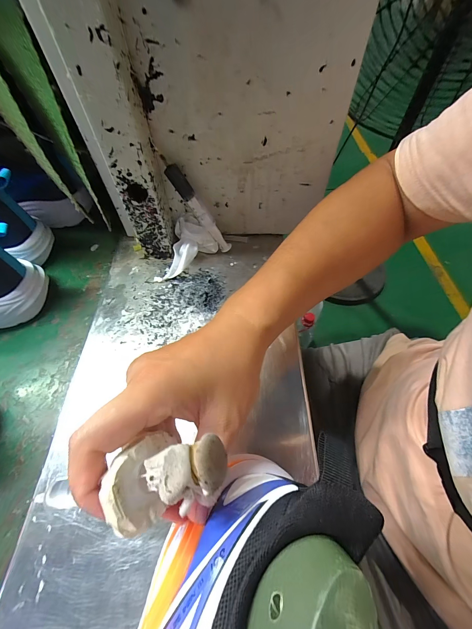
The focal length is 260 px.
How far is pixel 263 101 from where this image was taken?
0.808ft

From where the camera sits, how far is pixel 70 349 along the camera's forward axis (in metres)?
0.32

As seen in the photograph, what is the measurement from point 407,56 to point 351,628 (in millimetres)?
796

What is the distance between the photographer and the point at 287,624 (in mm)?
94

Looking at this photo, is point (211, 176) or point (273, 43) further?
point (211, 176)

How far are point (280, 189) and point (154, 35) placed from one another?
17.8 centimetres

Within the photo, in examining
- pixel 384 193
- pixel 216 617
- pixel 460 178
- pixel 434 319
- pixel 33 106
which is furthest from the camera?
pixel 434 319

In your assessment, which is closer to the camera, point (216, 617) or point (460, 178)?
point (216, 617)

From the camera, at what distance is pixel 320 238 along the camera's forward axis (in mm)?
221

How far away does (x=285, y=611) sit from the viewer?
9.7cm

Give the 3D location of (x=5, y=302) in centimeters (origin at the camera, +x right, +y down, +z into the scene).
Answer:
(-26.9, -1.4, 30.8)

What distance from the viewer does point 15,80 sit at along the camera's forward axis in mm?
243

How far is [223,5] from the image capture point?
196mm

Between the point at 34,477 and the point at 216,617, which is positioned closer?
the point at 216,617

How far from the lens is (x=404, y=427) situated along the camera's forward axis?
28.2 centimetres

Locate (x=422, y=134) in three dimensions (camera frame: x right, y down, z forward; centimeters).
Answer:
(15.2, -14.7, 21.6)

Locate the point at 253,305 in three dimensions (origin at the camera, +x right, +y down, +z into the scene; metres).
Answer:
(0.013, -0.006, 0.188)

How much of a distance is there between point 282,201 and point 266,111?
101mm

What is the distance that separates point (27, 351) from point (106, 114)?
0.890 feet

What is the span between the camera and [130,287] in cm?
33.2

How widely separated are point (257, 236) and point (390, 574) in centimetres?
45.0

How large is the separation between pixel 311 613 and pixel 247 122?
338mm

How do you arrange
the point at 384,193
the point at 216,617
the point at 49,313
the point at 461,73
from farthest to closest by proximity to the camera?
the point at 461,73 > the point at 49,313 > the point at 384,193 > the point at 216,617
